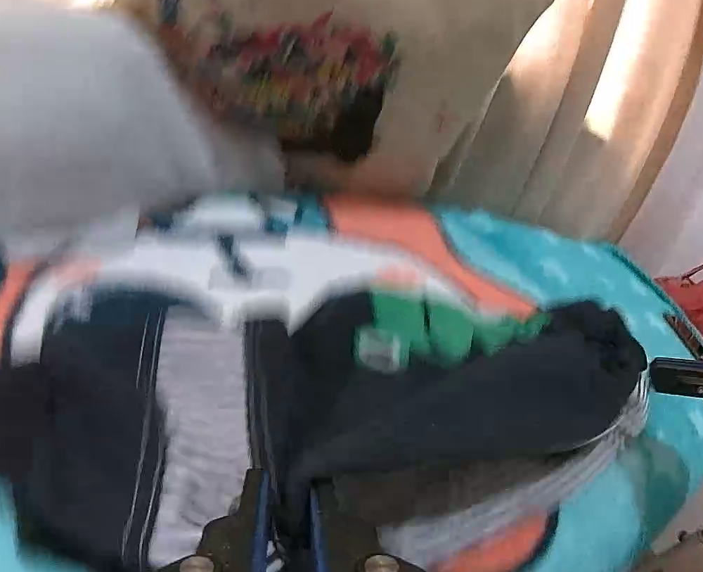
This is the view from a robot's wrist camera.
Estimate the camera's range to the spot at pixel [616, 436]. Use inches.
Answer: 10.1 inches
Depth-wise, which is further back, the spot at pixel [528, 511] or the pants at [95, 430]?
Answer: the spot at pixel [528, 511]
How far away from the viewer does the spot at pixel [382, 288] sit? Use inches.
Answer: 12.2 inches
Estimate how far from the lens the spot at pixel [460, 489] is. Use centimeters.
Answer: 18.0 centimeters
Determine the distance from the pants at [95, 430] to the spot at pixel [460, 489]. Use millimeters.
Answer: 161 millimeters
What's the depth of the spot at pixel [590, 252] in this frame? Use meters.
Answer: 0.631 meters
